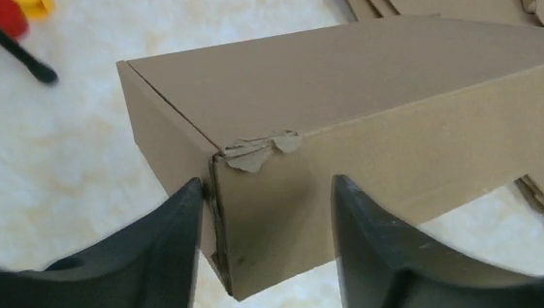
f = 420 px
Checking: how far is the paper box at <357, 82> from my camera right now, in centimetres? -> That's 20 centimetres.
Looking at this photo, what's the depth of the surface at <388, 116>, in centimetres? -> That's 17 centimetres.
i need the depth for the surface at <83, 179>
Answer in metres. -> Estimated at 0.40 metres.
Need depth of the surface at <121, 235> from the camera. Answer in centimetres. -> 9 centimetres or so.
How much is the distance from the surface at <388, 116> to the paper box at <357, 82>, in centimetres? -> It's about 4 centimetres.
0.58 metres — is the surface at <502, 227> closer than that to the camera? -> yes
